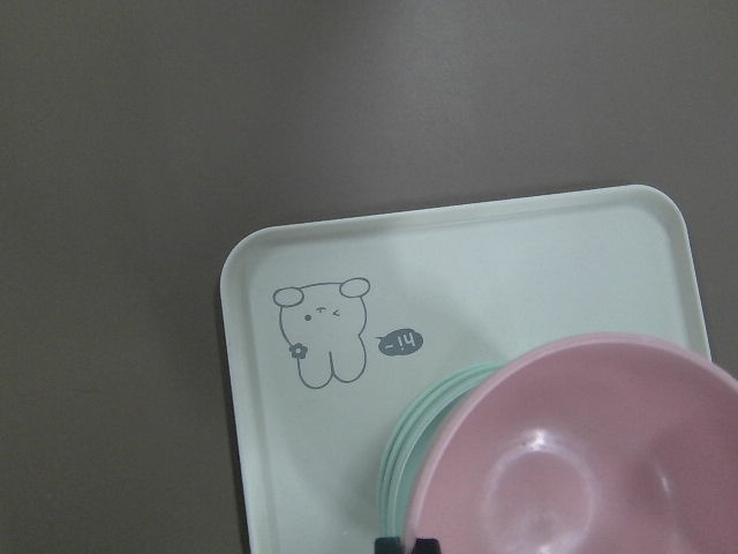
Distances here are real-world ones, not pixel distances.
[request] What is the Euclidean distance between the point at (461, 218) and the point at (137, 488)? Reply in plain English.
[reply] Straight-line distance, the point at (461, 218) to the point at (137, 488): 251 mm.
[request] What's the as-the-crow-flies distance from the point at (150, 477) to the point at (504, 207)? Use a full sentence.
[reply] From the point at (150, 477) to the point at (504, 207) it is 269 mm.
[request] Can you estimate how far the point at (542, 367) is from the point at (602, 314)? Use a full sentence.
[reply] The actual distance between the point at (602, 314) and the point at (542, 367) is close to 181 mm.
